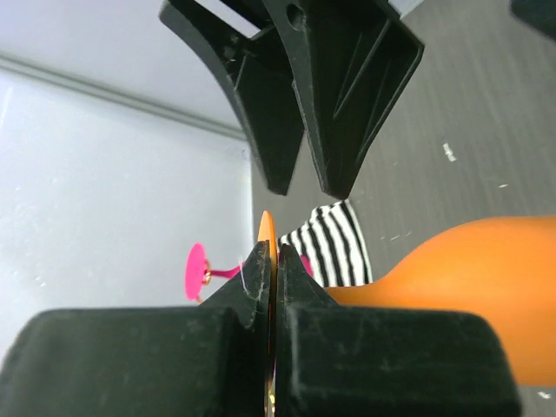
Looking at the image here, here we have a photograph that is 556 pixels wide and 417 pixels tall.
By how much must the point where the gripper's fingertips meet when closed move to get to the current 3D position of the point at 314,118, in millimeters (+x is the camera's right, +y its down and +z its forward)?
(17, -56, -5)

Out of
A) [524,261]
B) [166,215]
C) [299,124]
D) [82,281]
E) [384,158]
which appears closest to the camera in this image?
[524,261]

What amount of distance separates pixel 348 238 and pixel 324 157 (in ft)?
1.55

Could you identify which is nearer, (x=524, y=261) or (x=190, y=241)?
(x=524, y=261)

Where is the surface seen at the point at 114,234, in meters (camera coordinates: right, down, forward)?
(-0.359, 0.054, 0.741)

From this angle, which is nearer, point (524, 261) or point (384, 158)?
point (524, 261)

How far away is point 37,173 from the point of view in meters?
0.69

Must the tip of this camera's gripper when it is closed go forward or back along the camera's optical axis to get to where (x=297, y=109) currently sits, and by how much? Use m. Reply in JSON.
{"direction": "forward", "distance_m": 0.059}

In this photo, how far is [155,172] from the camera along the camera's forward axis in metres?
0.84

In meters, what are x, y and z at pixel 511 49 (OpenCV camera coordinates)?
(0.301, -0.207, 0.435)

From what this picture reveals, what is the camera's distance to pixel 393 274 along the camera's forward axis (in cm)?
15.5

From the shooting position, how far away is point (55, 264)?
0.66 meters

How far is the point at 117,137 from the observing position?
80.9cm

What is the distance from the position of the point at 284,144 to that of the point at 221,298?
0.14m

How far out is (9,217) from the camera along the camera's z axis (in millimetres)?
641

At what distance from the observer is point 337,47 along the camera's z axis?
0.14 m

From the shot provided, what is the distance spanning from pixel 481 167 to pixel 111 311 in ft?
1.65

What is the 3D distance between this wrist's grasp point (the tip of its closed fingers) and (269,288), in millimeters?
57

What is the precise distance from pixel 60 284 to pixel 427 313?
2.541 feet

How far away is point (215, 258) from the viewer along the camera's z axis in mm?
861

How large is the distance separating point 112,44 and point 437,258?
0.77 m

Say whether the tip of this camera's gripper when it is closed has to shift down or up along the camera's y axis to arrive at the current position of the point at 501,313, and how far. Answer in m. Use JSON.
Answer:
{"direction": "down", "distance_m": 0.023}

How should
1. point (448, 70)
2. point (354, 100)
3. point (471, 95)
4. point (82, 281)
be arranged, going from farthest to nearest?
point (82, 281)
point (448, 70)
point (471, 95)
point (354, 100)

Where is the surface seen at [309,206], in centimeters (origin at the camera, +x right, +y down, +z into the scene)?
(6.7, -0.8, 72.8)

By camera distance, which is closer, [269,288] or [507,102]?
[269,288]

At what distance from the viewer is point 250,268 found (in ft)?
0.35

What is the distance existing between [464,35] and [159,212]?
2.276 ft
